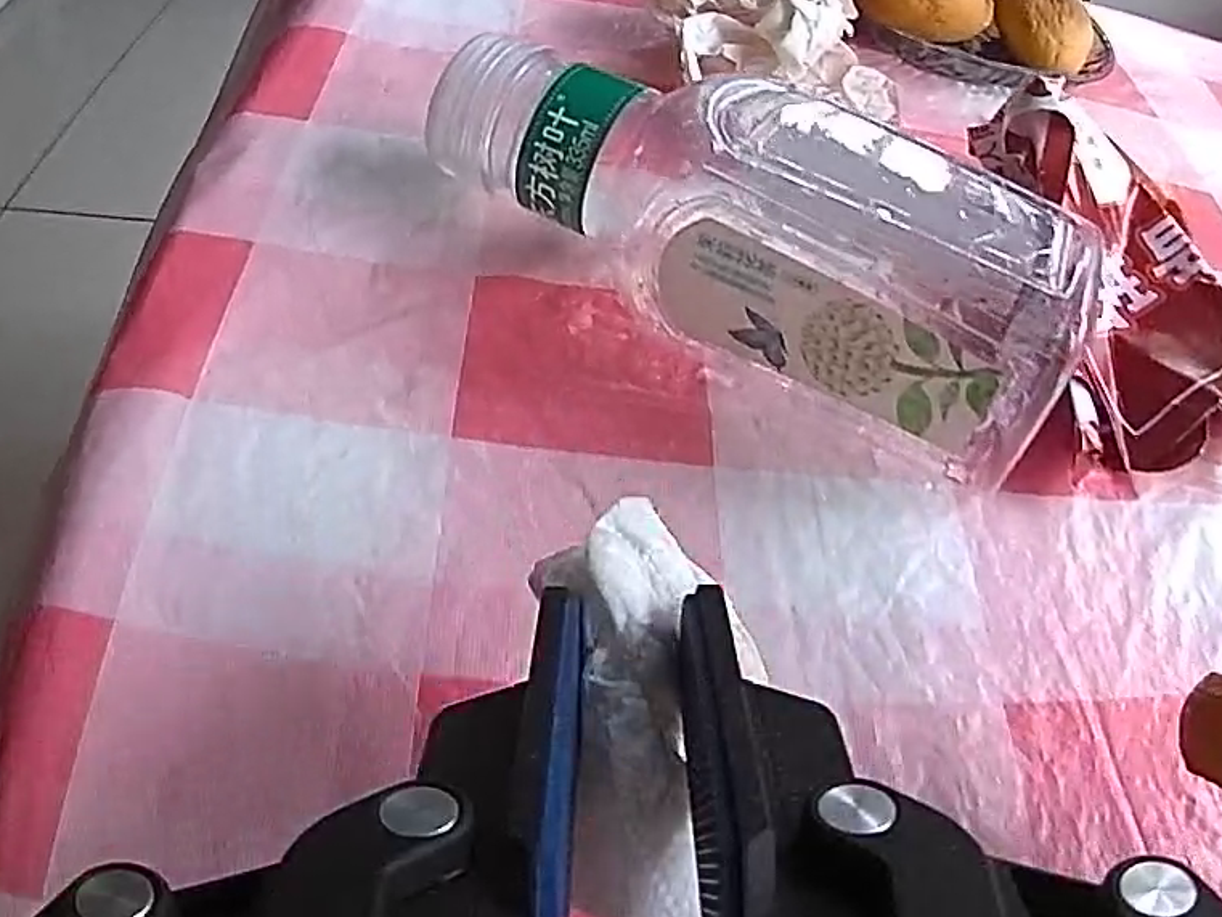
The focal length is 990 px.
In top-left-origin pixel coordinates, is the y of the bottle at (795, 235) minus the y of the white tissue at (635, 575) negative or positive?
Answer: Negative
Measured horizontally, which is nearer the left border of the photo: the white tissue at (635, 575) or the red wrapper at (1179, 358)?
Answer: The white tissue
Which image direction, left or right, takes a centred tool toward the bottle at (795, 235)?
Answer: Right
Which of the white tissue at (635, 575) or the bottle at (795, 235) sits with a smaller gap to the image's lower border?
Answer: The white tissue
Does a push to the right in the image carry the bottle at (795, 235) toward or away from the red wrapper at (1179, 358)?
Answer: Toward
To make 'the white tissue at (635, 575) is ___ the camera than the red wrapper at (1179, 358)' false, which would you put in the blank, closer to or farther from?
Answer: Farther from
